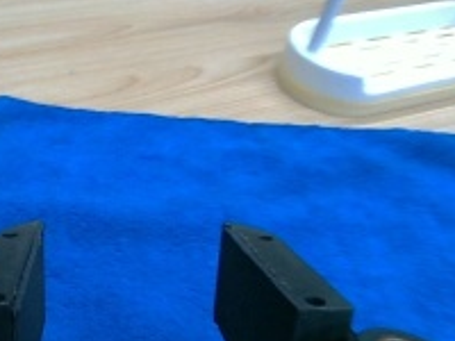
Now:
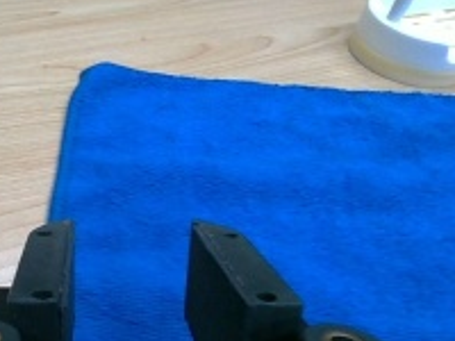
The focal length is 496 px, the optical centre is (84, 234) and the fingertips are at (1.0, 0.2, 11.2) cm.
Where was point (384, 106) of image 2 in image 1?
[280, 139]
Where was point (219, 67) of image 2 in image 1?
[144, 99]
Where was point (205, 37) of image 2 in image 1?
[134, 69]
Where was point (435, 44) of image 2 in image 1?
[349, 75]
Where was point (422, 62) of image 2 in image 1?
[340, 92]
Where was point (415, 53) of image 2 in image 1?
[332, 84]
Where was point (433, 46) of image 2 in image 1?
[348, 77]
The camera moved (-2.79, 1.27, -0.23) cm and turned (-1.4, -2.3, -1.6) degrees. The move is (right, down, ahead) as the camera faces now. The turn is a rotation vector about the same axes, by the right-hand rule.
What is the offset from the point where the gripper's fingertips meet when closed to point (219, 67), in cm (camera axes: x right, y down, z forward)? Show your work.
Same point in image 1: (144, 99)
Lens distortion: small
Without the rotation = (144, 99) rotated by (1.4, 2.3, 1.6) degrees = (169, 87)
Shift in x = 169 - 219 = -50 px
Pixels from centre = 169 - 84 = 85 px
Depth = (focal length × move right - pixels from centre × move ahead) / shift = (496 × (-2.79) - 85 × (-0.23)) / (-50) = (-1383.84 - (-19.55)) / (-50) = -1364.29 / (-50) = 27.3 cm
Right of the camera = (x - centre x) × depth / focal length = (219 - 84) × 27.3 / 496 = 7.4 cm
Down from the camera = (y - centre y) × depth / focal length = (67 - 234) × 27.3 / 496 = -9.2 cm
Offset = (right, down, depth) - fingertips = (7.4, -9.2, 27.3) - (1.0, 0.2, 11.2) = (6.4, -9.4, 16.1) cm
Between the fingers? no
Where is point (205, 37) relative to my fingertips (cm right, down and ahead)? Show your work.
Same point in image 1: (134, 69)
Lens distortion: small
Without the rotation = (134, 69) rotated by (1.4, 2.3, 1.6) degrees = (160, 56)
Shift in x = 160 - 205 = -45 px
Pixels from centre = 160 - 84 = 76 px
Depth = (focal length × move right - pixels from centre × move ahead) / shift = (496 × (-2.79) - 76 × (-0.23)) / (-45) = (-1383.84 - (-17.48)) / (-45) = -1366.36 / (-45) = 30.4 cm
Right of the camera = (x - centre x) × depth / focal length = (205 - 84) × 30.4 / 496 = 7.4 cm
Down from the camera = (y - centre y) × depth / focal length = (37 - 234) × 30.4 / 496 = -12.1 cm
Offset = (right, down, depth) - fingertips = (7.4, -12.1, 30.4) - (1.0, 0.2, 11.2) = (6.4, -12.3, 19.2) cm
Between the fingers? no
